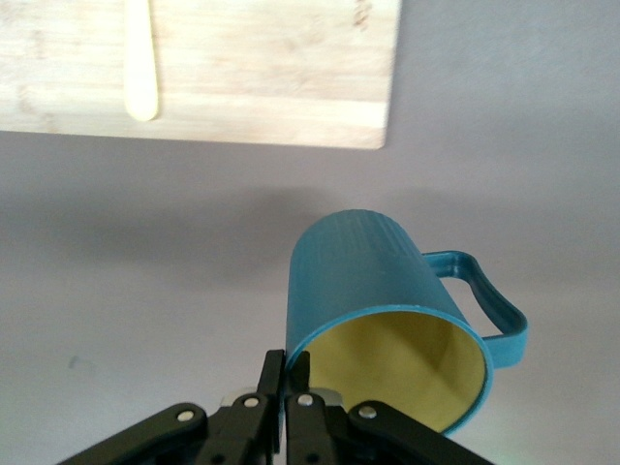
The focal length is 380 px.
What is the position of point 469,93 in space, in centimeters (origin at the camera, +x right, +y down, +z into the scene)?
(12.5, -11.2, 29.6)

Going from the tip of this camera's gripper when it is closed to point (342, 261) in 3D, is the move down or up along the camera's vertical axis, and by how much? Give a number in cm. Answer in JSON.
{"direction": "up", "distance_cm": 4.8}

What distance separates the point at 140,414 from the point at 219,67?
0.38 metres

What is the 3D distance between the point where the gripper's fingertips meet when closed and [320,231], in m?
0.07

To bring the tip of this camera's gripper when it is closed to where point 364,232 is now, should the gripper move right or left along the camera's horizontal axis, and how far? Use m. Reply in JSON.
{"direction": "right", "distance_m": 0.036}

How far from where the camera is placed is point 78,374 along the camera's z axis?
1.316 feet

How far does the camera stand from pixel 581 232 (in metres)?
0.34

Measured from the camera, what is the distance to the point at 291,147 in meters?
0.31

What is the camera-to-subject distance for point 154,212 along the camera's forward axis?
32.8 centimetres

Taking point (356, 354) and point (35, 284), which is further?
point (35, 284)

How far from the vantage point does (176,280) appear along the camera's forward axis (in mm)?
355

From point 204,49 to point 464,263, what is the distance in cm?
22.8

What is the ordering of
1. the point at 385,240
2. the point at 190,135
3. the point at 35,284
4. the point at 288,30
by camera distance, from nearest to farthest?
the point at 385,240 → the point at 288,30 → the point at 190,135 → the point at 35,284

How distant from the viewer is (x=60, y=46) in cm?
26.6

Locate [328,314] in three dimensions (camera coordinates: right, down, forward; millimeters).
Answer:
(6, 29, 135)

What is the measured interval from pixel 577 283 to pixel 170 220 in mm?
390

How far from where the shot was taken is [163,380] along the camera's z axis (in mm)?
404

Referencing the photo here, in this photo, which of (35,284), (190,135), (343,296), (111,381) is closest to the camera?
(343,296)

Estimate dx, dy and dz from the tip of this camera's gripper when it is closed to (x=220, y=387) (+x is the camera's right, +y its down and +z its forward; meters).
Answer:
(-0.090, 0.107, 0.244)

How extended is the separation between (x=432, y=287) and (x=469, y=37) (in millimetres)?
227

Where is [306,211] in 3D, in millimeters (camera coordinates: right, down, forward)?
(-5, -20, 333)

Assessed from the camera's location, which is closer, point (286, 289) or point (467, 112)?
point (467, 112)

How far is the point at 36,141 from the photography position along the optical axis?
0.30 metres

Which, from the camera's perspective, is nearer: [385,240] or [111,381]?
[385,240]

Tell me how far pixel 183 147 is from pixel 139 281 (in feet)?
0.46

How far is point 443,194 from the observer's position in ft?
1.07

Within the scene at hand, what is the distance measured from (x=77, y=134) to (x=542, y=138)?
0.37 m
